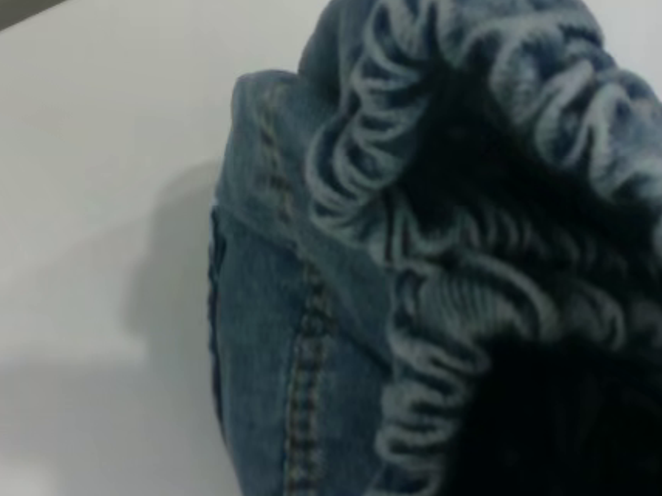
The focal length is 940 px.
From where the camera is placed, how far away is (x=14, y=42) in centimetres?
36.0

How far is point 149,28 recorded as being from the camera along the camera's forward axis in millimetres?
365

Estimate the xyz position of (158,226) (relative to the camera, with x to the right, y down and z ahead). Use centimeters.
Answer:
(-6.1, -0.8, 34.3)

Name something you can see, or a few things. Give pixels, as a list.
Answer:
- ruched waistband (552, 91)

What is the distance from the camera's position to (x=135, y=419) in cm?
32.3

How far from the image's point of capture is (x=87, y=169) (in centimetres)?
34.7

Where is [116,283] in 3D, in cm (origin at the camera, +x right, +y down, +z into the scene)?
(-7.4, 1.2, 33.6)

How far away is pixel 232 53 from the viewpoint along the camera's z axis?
366 mm

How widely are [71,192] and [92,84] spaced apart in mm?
43

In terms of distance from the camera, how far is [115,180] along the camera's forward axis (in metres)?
0.35

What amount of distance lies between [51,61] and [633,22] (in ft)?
0.77

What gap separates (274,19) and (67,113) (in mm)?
86

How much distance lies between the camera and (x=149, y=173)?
34.8 cm

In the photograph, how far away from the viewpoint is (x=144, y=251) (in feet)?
1.12
